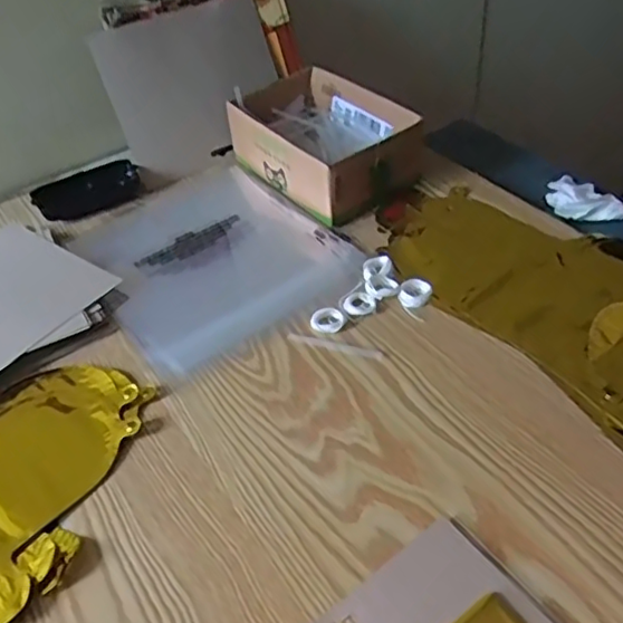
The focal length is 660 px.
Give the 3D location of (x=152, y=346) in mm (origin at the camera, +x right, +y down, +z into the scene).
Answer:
(-134, 30, 560)

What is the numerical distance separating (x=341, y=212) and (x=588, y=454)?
312 mm

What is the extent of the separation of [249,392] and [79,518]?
149 mm

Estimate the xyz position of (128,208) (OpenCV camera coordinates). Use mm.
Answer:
(-198, -112, 720)

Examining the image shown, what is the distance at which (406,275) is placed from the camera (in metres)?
0.605

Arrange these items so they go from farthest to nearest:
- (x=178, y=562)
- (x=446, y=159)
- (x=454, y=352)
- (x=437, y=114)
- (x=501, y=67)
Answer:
(x=437, y=114) > (x=501, y=67) > (x=446, y=159) > (x=454, y=352) > (x=178, y=562)

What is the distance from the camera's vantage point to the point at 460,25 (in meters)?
1.096

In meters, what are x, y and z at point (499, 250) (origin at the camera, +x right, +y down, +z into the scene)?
(0.175, -0.057, 0.618)

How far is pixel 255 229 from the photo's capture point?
26.05 inches

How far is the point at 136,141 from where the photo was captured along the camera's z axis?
734 mm

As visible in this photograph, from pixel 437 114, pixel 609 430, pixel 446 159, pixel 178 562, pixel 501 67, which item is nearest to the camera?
pixel 178 562

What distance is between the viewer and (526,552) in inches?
15.89

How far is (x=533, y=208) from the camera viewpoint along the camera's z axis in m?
0.663

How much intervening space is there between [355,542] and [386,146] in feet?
1.260

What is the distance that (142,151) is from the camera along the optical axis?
0.738 meters

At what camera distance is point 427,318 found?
557mm

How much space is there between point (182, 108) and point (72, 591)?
1.743 ft

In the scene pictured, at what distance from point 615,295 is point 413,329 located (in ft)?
0.564

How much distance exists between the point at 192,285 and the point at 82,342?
0.111 m

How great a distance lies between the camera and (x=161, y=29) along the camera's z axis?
0.725 m

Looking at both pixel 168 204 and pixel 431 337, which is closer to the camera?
pixel 431 337

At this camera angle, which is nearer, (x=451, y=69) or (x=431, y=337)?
(x=431, y=337)
